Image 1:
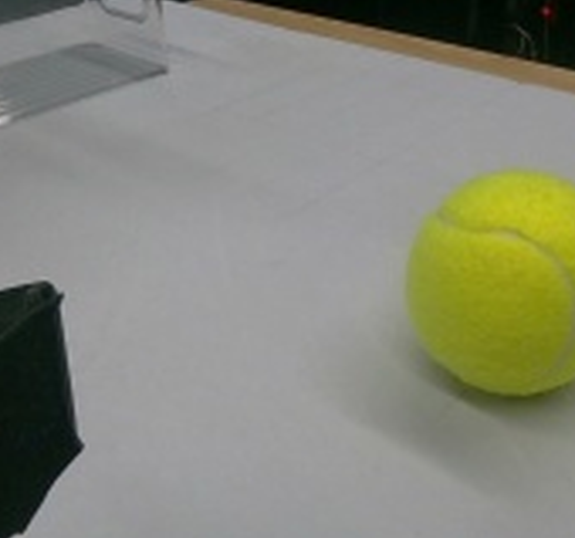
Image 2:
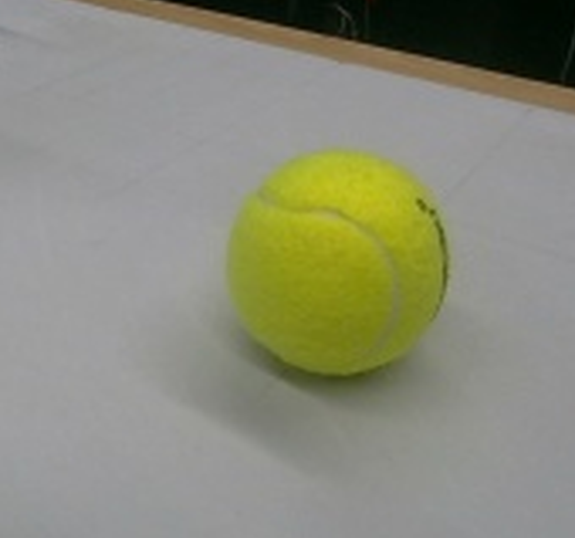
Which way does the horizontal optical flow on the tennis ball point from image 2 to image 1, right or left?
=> Right
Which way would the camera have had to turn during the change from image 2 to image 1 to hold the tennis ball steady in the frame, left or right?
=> Right
